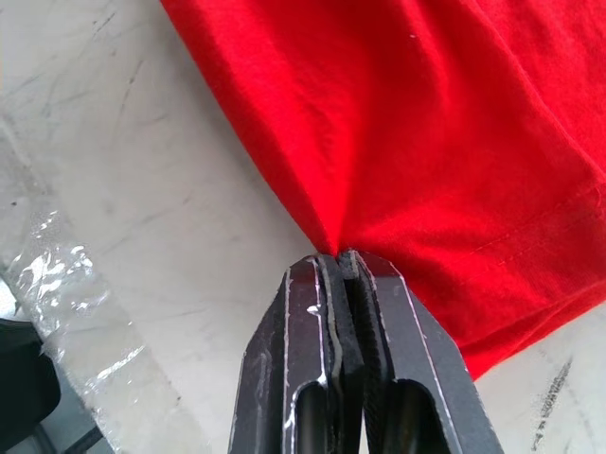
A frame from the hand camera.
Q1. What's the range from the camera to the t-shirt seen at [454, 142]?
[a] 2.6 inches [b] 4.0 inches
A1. [b] 4.0 inches

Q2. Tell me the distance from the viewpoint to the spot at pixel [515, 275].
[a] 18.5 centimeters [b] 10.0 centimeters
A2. [b] 10.0 centimeters

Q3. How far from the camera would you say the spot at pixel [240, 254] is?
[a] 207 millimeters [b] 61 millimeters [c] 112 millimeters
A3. [c] 112 millimeters

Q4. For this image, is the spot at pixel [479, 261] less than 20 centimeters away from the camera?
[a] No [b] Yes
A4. [b] Yes

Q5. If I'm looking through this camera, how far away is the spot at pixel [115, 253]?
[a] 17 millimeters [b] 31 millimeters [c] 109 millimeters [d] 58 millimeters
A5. [c] 109 millimeters

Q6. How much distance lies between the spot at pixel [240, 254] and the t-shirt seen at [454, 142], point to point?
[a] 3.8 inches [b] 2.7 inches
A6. [b] 2.7 inches

